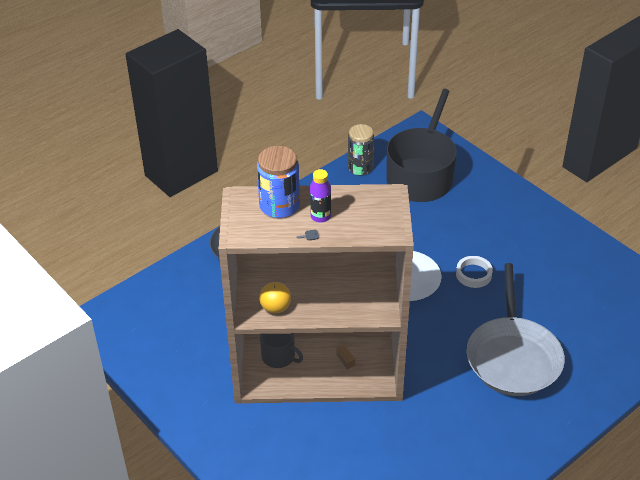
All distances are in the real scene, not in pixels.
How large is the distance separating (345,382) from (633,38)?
190.5 centimetres

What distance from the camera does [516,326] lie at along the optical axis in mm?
2822

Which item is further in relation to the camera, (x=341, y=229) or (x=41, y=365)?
(x=341, y=229)

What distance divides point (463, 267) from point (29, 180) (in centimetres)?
196.4

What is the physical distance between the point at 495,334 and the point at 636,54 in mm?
1545

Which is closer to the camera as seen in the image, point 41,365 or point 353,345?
point 41,365

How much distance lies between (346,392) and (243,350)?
290mm

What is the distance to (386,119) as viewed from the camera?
4483 millimetres

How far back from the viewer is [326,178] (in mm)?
2300

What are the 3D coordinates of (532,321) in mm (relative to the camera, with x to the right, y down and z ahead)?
(539, 207, 2809)

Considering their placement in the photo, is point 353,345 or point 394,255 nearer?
point 394,255

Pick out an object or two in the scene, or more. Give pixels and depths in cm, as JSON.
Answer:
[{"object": "mug", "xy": [279, 350], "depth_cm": 270.0}]

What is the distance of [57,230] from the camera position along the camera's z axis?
4042 millimetres

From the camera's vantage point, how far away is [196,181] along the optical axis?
420.8 cm

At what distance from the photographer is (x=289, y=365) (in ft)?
9.031

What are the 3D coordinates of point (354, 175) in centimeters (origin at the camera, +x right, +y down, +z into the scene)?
(10.2, -19.1, 328.0)

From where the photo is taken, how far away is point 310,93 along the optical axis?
15.125 feet

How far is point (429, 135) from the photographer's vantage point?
128.46 inches
